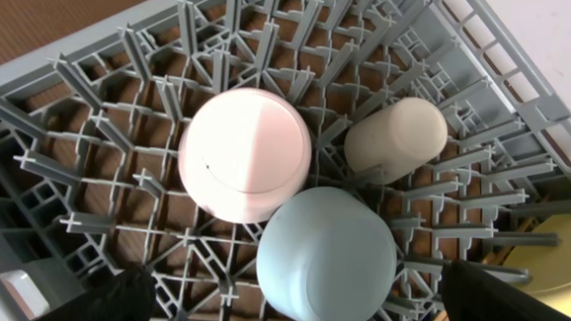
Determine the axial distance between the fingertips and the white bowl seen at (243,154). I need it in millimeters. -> 156 millimeters
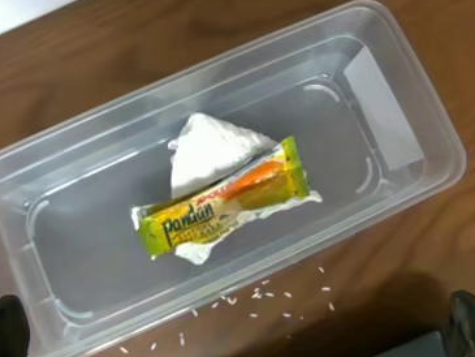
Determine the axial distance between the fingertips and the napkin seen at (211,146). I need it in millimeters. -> 222 millimeters
